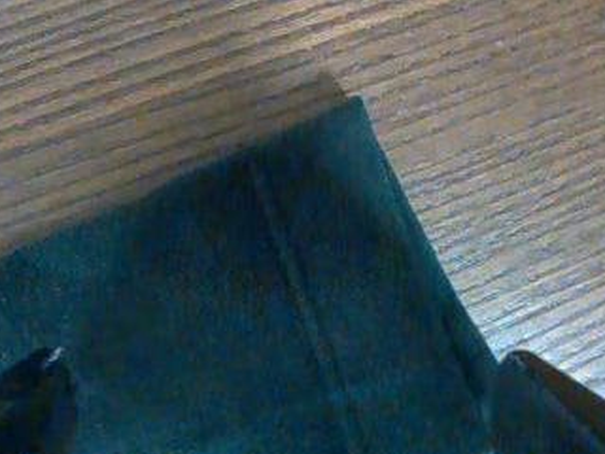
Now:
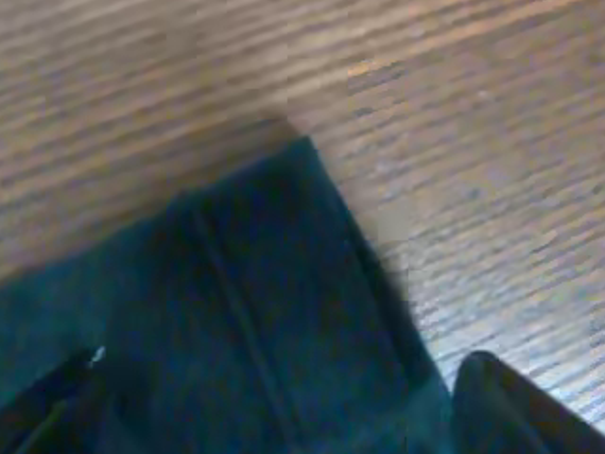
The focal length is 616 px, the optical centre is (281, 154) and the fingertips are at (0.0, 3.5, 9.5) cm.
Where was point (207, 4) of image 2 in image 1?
out of view
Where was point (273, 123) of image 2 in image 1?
[300, 67]
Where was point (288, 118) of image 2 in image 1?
[314, 62]
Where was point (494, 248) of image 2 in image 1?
[507, 191]
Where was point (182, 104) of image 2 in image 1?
[213, 48]
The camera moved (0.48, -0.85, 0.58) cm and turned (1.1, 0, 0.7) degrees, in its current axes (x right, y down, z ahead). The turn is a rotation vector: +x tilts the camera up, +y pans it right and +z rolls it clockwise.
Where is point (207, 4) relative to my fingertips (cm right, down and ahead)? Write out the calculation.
Same point in image 1: out of view, so can't triangulate
Depth by eye ≈ 10.9 cm
Right of the camera = (x − centre x) × depth ÷ focal length = (207 − 281) × 10.9 ÷ 616 = -1.3 cm
Down from the camera = (y − centre y) × depth ÷ focal length = (4 − 154) × 10.9 ÷ 616 = -2.7 cm
Offset = (right, down, depth) − fingertips = (-1.3, -2.7, 10.9) − (0.0, 3.5, 9.5) = (-1.3, -6.2, 1.4) cm
Between the fingers? no
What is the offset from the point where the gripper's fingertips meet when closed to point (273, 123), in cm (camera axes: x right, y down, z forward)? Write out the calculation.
Same point in image 1: (300, 67)
Lens distortion: small
Corrected for the turn = (300, 67) rotated by (-1.1, 0, -0.7) degrees = (299, 79)
Parallax in y = 79 − 123 = -44 px
Pixels from centre = 79 − 154 = -75 px
Depth = (focal length × move down − pixels from centre × move ahead) ÷ parallax = (616 × (-0.85) − (-75) × 0.58) ÷ (-44) = (-523.6 − (-43.5)) ÷ (-44) = -480.1 ÷ (-44) = 10.9 cm
Right of the camera = (x − centre x) × depth ÷ focal length = (273 − 281) × 10.9 ÷ 616 = -0.1 cm
Down from the camera = (y − centre y) × depth ÷ focal length = (123 − 154) × 10.9 ÷ 616 = -0.5 cm
Offset = (right, down, depth) − fingertips = (-0.1, -0.5, 10.9) − (0.0, 3.5, 9.5) = (-0.1, -4.0, 1.4) cm
Between the fingers? no
